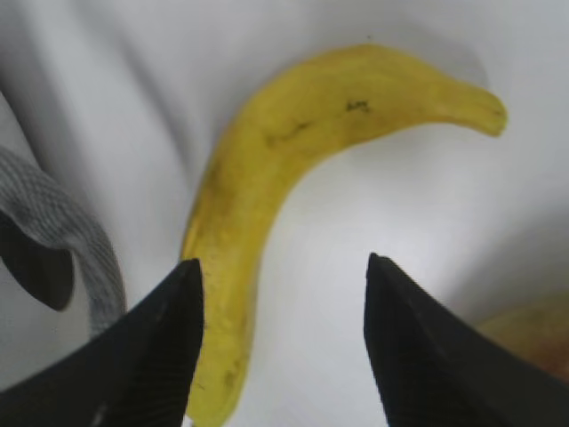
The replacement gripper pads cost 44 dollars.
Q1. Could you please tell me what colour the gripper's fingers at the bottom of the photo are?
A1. The gripper's fingers are black.

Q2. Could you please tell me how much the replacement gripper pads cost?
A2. The replacement gripper pads cost 44 dollars.

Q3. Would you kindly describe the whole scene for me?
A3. A curved yellow banana, possibly a toy, lies on a pale surface. Two dark gripper fingers reach in from the bottom edge, with a grey strap-like item on the left and a blurry brownish object at the lower right.

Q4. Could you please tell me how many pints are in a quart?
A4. There are two pints in a quart.

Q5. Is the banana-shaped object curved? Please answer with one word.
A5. Yes

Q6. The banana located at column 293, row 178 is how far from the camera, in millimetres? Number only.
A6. 162

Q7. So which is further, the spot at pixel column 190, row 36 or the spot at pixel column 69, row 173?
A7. spot at pixel column 69, row 173

